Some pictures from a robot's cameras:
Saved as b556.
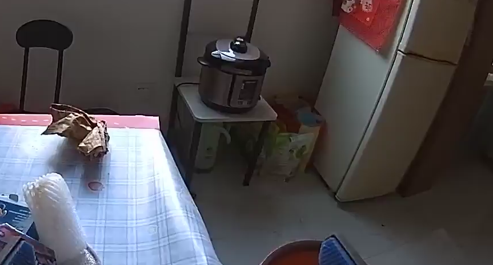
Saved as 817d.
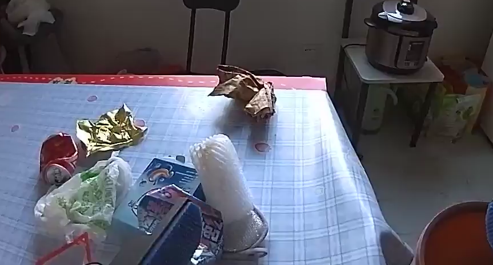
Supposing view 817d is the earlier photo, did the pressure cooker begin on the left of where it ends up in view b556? no
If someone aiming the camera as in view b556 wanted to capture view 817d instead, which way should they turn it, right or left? left
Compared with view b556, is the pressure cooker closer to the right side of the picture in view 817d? yes
